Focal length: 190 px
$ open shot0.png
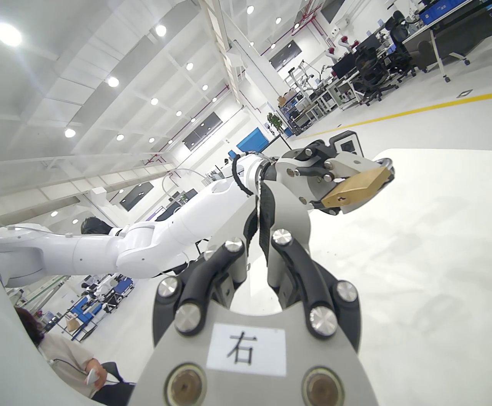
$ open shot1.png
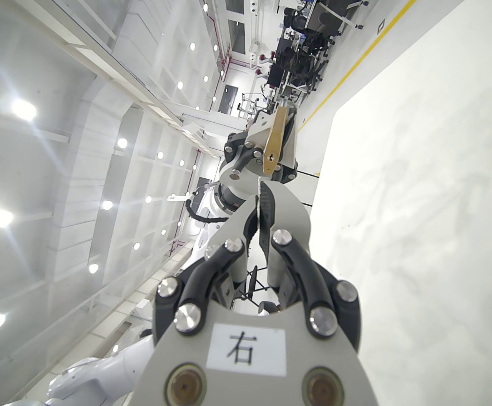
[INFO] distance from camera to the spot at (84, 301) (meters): 3.9
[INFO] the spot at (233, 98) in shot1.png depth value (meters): 6.3
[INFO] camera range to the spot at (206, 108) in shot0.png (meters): 6.4
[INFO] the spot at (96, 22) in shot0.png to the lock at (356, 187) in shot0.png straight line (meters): 4.5
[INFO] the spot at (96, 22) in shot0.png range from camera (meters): 2.6
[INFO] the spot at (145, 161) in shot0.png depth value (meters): 6.6
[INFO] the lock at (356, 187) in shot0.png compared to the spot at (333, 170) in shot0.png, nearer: lock at (356, 187) in shot0.png
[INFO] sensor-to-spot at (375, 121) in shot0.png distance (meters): 2.9
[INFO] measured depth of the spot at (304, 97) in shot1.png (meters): 5.1
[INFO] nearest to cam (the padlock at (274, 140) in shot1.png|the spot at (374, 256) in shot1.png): padlock at (274, 140) in shot1.png
